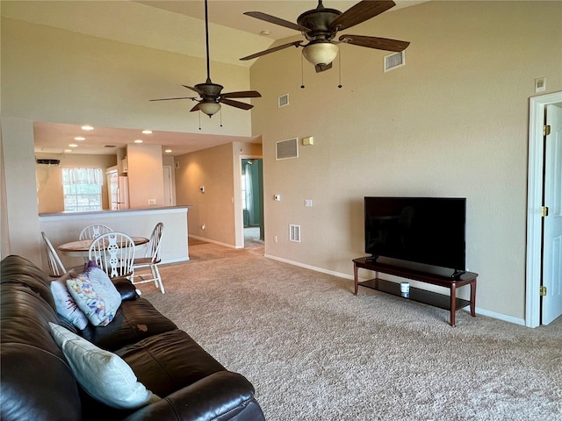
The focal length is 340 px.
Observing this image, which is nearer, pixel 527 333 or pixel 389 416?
pixel 389 416

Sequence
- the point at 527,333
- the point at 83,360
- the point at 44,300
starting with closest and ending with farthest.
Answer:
the point at 83,360 → the point at 44,300 → the point at 527,333

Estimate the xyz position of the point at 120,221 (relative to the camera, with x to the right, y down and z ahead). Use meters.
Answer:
(-2.85, 0.20, 6.11)

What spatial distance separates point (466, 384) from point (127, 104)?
5.79 meters

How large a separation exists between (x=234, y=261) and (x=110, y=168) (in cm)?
559

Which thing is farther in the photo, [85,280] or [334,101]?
[334,101]

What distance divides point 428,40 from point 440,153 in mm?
1297

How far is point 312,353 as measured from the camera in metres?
2.89

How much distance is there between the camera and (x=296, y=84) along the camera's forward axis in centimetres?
580

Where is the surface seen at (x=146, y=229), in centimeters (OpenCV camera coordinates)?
(-251, 35, 641)

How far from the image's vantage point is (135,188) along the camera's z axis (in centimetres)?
758

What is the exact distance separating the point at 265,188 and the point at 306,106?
182cm

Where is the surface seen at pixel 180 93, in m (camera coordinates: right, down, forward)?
(-1.78, -2.07, 6.08)

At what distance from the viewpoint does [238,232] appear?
308 inches

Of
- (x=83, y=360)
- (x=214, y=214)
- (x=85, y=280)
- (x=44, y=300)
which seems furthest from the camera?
(x=214, y=214)

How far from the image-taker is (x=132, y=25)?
5.26m

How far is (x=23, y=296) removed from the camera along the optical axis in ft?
5.63

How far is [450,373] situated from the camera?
255cm

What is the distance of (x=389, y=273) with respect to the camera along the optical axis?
3.93m

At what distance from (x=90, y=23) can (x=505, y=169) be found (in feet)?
19.0

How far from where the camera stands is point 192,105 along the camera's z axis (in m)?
6.30

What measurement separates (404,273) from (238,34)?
475 cm

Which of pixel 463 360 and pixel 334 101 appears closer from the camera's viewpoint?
pixel 463 360
